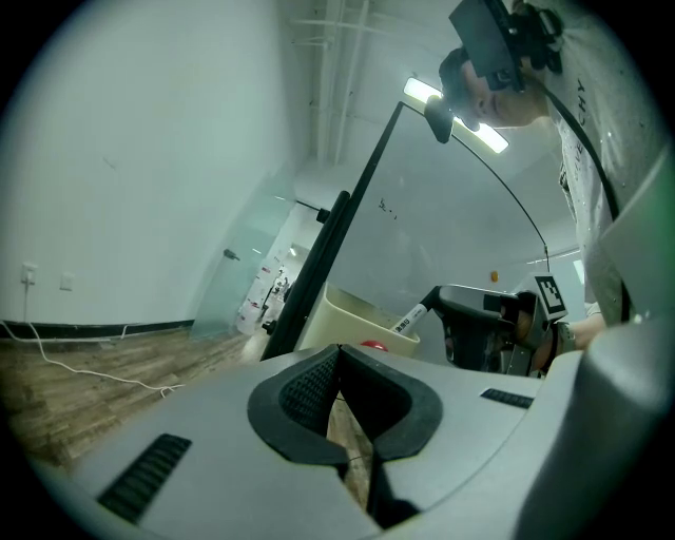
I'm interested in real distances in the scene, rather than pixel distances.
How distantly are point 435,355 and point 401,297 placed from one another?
0.478ft

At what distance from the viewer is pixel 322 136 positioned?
2.206 meters

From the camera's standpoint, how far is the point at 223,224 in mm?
1475

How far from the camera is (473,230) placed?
36.5 centimetres

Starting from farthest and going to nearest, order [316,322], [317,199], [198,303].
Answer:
[317,199] > [198,303] > [316,322]

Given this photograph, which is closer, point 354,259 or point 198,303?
point 354,259

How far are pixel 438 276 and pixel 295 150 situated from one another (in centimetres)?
281.6

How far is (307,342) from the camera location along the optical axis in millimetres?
144

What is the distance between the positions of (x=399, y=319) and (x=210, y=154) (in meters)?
1.750

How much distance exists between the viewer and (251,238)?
2045mm

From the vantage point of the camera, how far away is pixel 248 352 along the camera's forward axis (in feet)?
5.922

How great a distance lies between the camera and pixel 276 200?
226.6cm

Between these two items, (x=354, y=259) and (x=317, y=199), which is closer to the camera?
(x=354, y=259)

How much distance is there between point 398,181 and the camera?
12.51 inches

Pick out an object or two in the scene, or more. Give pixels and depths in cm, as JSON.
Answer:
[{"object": "marker", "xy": [410, 317], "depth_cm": 17.5}, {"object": "tray", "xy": [359, 320], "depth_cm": 14.5}]

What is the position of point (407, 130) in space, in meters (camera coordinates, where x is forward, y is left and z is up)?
(0.382, -0.221, 0.434)

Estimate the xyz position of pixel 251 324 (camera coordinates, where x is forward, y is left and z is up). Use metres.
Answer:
(2.310, 1.377, -0.901)

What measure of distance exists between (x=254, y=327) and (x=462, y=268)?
2768 mm
